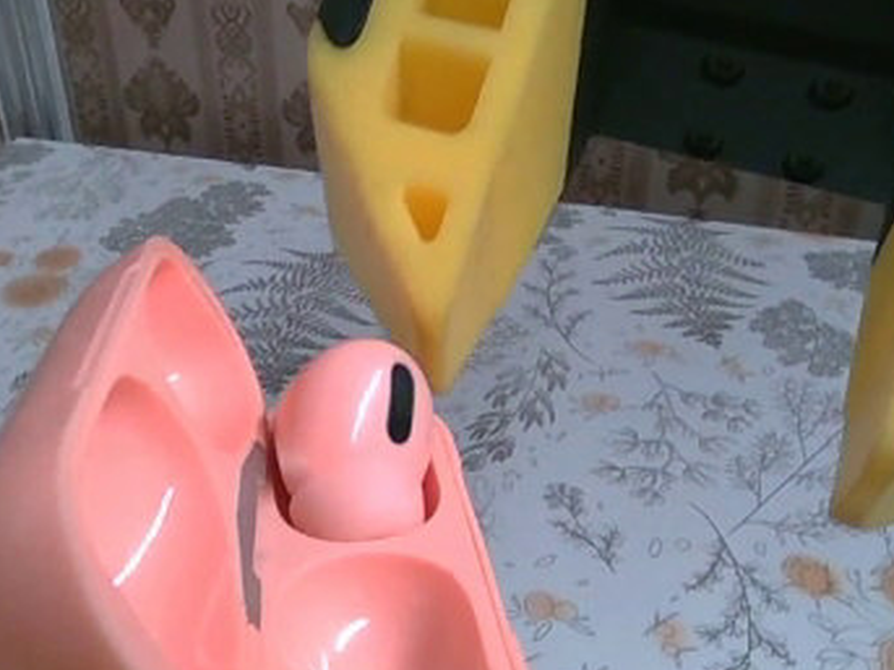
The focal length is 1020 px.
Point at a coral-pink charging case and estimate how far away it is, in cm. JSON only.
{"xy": [144, 611], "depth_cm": 6.2}
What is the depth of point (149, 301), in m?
0.077
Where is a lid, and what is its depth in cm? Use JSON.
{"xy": [97, 559], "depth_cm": 5.8}
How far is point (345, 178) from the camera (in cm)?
11.3
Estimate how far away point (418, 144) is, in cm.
10.8
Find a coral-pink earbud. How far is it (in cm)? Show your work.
Pixel: (353, 421)
Edge pixels: (274, 440), (428, 440)
Size in the image = 428 − 274 = 154 px
Actual size ≈ 1.4 cm
Distance = focal length × actual size ÷ size in the image = 1020 × 1.4 ÷ 154 = 9.3 cm
